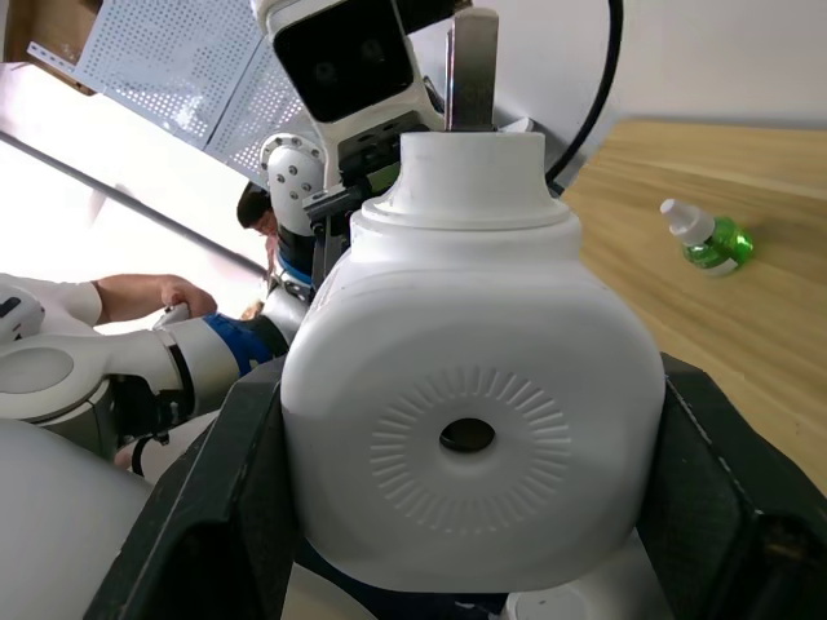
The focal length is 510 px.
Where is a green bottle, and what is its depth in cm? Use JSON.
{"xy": [716, 244], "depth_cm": 38.7}
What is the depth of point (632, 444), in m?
0.074
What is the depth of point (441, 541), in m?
0.081
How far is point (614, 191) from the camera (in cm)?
57.9
